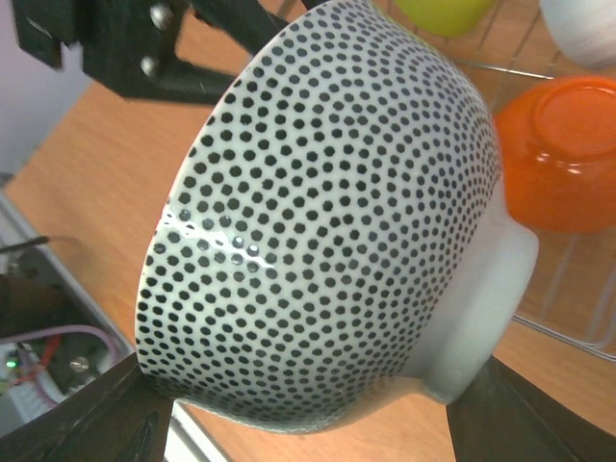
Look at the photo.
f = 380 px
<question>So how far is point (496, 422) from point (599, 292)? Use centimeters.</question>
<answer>Approximately 26.1 centimeters.</answer>
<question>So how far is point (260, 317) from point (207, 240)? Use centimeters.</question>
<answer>Approximately 1.5 centimeters.</answer>
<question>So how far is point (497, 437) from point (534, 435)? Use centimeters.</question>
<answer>Approximately 1.3 centimeters.</answer>
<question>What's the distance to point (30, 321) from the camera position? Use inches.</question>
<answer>Approximately 15.1 inches.</answer>
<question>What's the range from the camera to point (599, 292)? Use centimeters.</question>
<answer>Approximately 26.8 centimeters.</answer>
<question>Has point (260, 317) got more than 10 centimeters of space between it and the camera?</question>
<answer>No.</answer>
